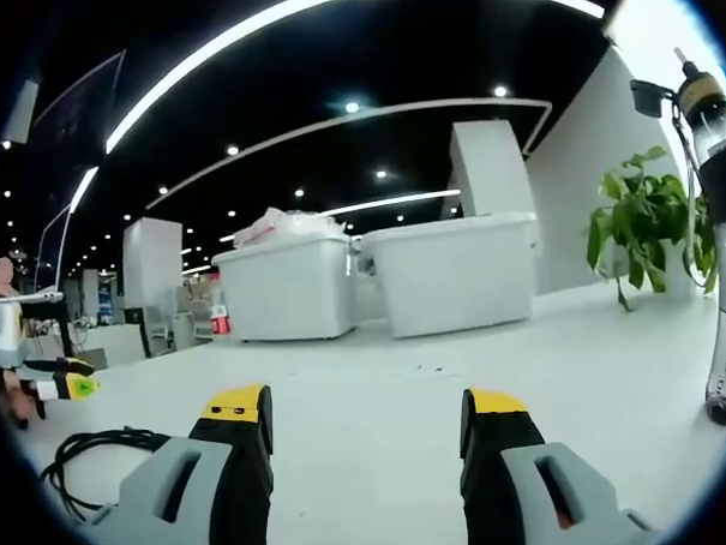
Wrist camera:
Let me know the depth of the point at 425,105.
1) 3765 mm 2) 2231 mm 3) 6353 mm 4) 1322 mm

2

Let me know the depth of the point at 514,220.
1) 729 mm 2) 452 mm

2

Let me know the depth of the point at 197,178.
1) 3020 mm 2) 14574 mm 3) 1375 mm 4) 6634 mm

1

Let me know the depth of the point at 396,454.
1) 157 mm 2) 221 mm

1

Let me know the depth of the point at 514,379.
1) 162 mm 2) 234 mm

2

Let me know the depth of the point at 177,337.
1) 1099 mm 2) 1709 mm 3) 2659 mm 4) 4137 mm

3

